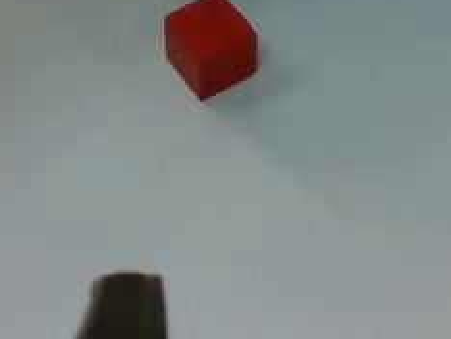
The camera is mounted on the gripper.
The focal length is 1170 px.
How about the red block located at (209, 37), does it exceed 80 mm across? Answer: nope
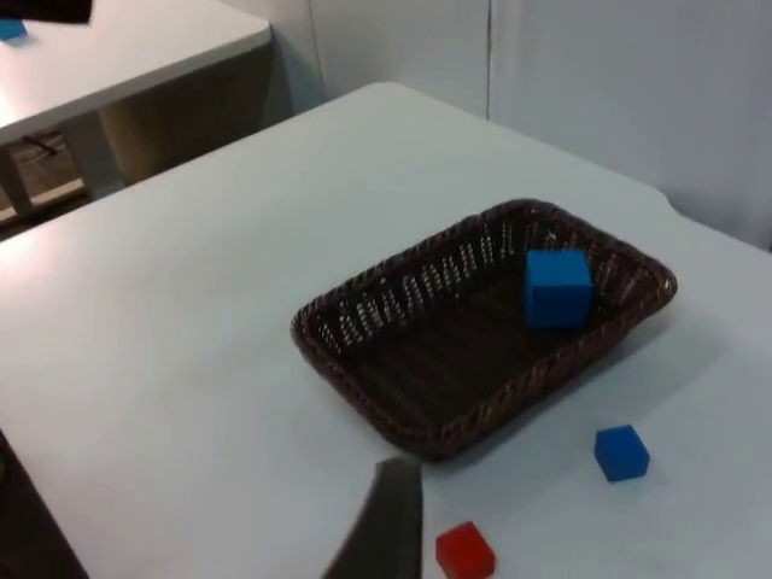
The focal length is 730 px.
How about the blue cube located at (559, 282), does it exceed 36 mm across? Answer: yep
